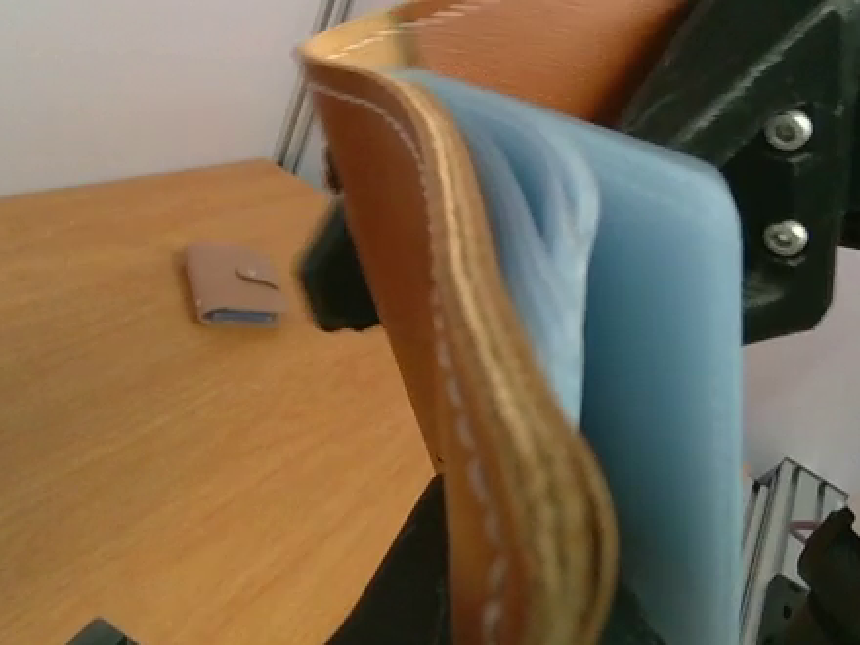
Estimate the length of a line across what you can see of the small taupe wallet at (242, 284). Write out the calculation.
Physical span: about 7.9 cm
Edges: (190, 284), (278, 284)
Span in the image = 278 - 190 = 88 px
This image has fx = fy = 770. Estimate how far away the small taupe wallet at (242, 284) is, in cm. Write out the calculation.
Distance from the camera = focal length * physical span / span in the image = 770 * 7.9 / 88 = 69.1 cm
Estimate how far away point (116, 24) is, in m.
0.724
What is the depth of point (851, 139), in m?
0.134
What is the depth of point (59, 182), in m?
0.757
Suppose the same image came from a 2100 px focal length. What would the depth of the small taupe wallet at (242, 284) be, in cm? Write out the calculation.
Distance from the camera = focal length * physical span / span in the image = 2100 * 7.9 / 88 = 188.5 cm
